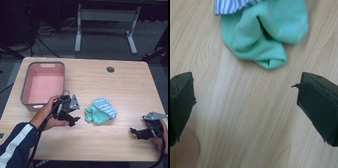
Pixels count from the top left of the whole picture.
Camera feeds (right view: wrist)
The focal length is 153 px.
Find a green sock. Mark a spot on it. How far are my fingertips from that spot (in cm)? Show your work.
Where the fingertips would meet: at (248, 86), depth ≈ 11.2 cm
Green sock: at (265, 35), depth ≈ 18.0 cm
Forward = object depth - fingertip depth = 18.0 - 11.2 = 6.8 cm
Right of the fingertips ≈ 2.6 cm
Down from the fingertips ≈ -6.0 cm
Straight-line distance = √(forward² + right² + down²) = √(6.8² + 2.6² + (-6.0)²) = 9.4 cm
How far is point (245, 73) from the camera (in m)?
0.205
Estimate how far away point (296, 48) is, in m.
0.198
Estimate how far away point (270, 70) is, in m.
0.198
